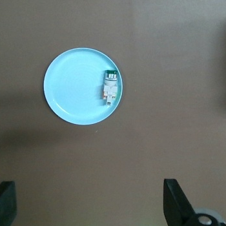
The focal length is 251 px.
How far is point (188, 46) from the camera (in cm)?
58.5
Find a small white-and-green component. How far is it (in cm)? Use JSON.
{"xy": [110, 88], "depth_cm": 56.9}
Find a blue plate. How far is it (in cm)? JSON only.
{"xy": [69, 95], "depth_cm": 60.1}
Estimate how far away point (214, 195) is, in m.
0.667
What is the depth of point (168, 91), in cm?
60.6
